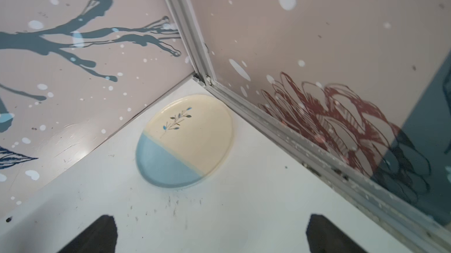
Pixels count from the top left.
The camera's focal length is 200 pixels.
what sideways move puts the gripper in line with the plate at pixel x=185, y=138 (mm)? No need to be exact. Tell me briefly.
I'd say 54 mm to the left.
How far ahead of the fingertips is the plate at pixel x=185, y=138, measured along the gripper's pointing direction (mm)? No need to be exact. Tell me briefly.
About 267 mm, forward only.
